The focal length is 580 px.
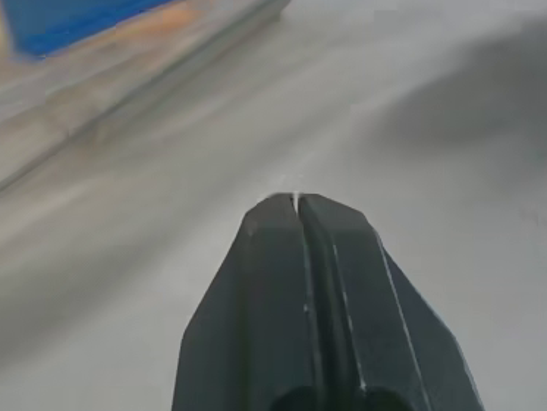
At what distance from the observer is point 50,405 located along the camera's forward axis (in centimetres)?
12.4

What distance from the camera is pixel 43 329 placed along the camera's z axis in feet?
0.441

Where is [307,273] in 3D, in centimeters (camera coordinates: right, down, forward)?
(0.4, 0.8, 7.2)

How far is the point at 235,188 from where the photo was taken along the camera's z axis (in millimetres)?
172

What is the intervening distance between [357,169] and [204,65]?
0.065 metres

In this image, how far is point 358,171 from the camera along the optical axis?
0.187 m

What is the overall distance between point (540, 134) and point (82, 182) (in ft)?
0.542

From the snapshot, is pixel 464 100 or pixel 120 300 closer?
pixel 120 300

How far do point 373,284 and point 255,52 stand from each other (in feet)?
0.518

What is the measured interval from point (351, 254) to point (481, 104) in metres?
0.169

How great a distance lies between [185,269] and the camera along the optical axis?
0.152 m

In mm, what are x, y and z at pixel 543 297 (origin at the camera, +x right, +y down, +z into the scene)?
(78, 27, 171)

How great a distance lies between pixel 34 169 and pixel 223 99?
0.215 ft

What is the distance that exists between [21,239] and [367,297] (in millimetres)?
110

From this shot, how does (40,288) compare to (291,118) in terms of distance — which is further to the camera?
(291,118)

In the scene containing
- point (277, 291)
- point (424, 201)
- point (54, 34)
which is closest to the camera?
point (277, 291)

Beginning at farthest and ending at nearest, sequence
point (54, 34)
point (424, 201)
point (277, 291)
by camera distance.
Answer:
point (424, 201) → point (54, 34) → point (277, 291)

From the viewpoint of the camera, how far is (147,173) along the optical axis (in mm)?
168

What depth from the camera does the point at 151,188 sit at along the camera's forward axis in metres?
0.166

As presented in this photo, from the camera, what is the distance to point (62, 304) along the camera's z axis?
0.139 meters

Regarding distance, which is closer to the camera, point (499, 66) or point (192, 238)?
point (192, 238)

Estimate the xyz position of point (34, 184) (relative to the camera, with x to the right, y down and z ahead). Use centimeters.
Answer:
(-6.6, -0.6, 15.7)

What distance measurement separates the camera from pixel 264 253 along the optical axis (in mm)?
73
